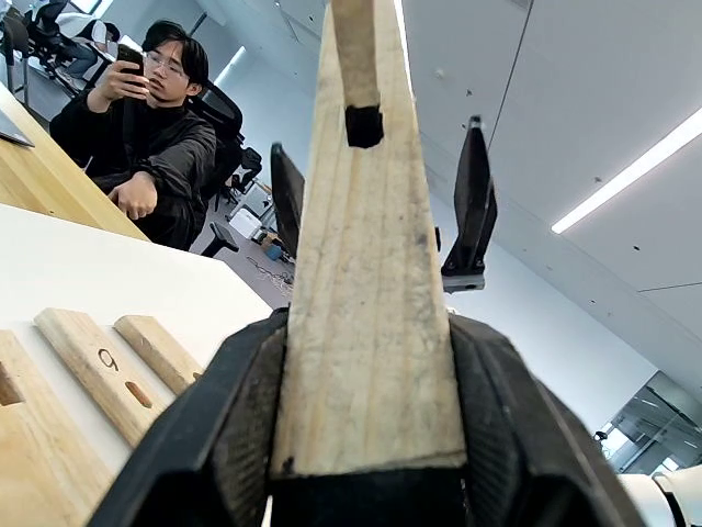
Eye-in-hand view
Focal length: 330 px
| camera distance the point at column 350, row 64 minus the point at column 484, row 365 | 0.027m |
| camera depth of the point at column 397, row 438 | 0.071m |
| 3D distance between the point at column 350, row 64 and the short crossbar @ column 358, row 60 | 0.002m |
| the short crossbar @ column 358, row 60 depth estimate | 0.091m |
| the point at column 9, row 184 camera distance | 0.444m |
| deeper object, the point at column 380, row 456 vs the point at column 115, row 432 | The point at column 115, row 432 |
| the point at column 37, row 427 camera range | 0.200m |
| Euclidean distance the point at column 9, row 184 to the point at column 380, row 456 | 0.636m |
